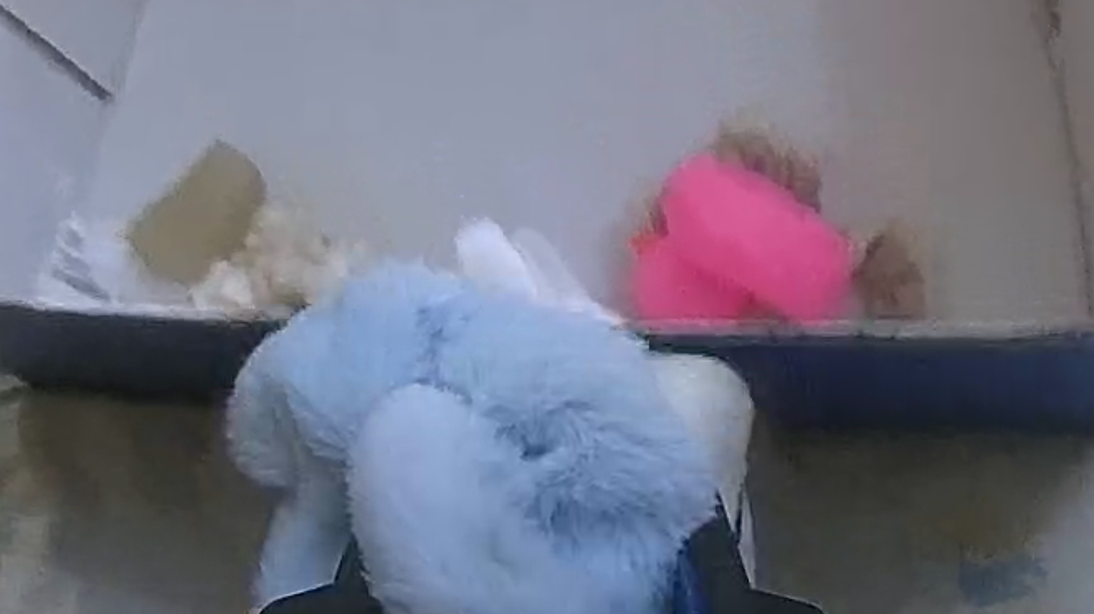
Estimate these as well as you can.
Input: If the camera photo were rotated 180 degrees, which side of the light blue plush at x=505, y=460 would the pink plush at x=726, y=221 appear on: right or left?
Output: left
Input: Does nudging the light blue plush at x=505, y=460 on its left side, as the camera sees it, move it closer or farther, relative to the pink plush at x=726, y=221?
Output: closer
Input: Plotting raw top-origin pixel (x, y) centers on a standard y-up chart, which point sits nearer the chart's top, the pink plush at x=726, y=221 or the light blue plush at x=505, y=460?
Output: the light blue plush
